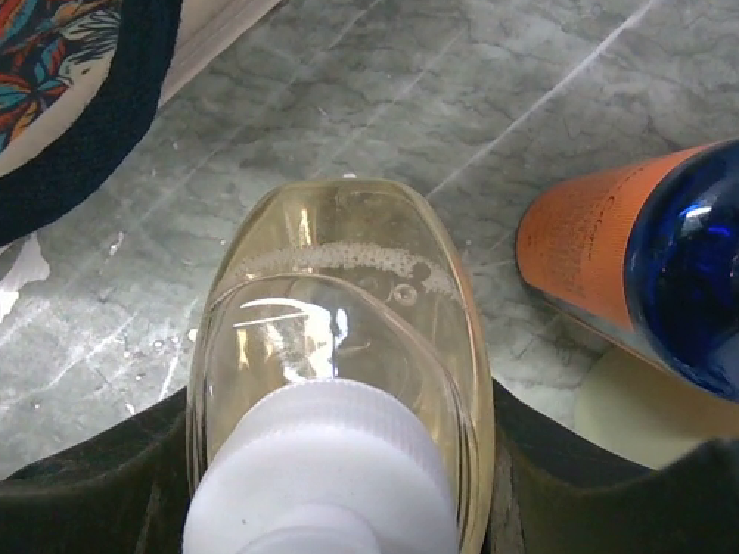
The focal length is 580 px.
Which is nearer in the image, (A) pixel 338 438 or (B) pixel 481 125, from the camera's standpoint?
(A) pixel 338 438

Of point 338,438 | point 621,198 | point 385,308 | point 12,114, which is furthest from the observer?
point 12,114

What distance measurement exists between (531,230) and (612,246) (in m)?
0.090

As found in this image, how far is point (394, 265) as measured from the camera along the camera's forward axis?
108 millimetres

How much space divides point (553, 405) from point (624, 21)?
0.162m

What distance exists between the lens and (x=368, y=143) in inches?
9.58

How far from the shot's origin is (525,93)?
239 millimetres

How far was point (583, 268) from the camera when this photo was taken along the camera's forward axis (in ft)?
0.487

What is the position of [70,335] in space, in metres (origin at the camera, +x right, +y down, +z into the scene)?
(-0.133, 0.026, 0.258)

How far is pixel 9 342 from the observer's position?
0.852 ft

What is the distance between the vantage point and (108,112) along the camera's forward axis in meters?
0.143

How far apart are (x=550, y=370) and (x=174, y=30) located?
0.195m

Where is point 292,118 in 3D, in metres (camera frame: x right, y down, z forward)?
(-0.032, -0.066, 0.244)

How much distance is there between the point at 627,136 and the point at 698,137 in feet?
0.096

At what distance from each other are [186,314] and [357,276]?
168 millimetres

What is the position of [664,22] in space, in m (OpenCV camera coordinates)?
(0.119, -0.103, 0.233)

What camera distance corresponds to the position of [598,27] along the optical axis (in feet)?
0.770

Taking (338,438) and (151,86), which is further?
(151,86)

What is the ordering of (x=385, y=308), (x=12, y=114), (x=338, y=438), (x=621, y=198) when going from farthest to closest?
(x=12, y=114)
(x=621, y=198)
(x=385, y=308)
(x=338, y=438)

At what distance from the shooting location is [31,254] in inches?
10.03

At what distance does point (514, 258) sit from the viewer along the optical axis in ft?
0.803

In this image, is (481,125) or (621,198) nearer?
(621,198)

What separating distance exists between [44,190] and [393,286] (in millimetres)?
106
